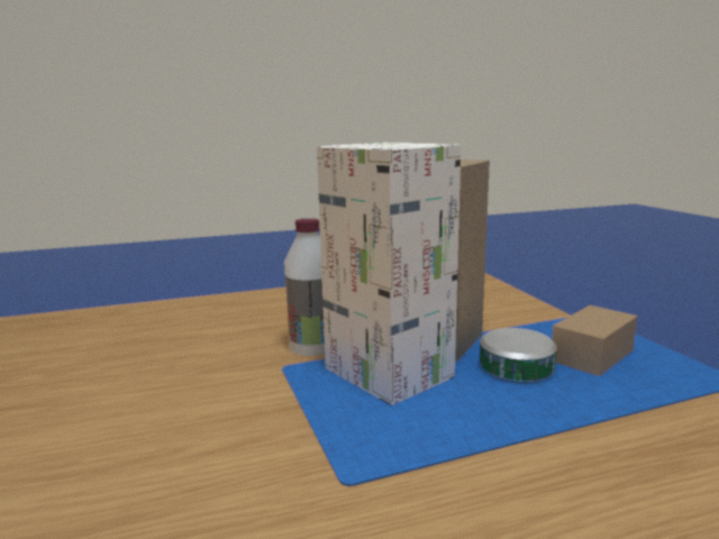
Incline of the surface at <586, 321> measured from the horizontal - 0°
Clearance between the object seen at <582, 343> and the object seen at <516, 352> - 0.5 centimetres
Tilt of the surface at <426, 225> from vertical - 0°
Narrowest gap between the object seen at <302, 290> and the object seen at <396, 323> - 3.9 centimetres
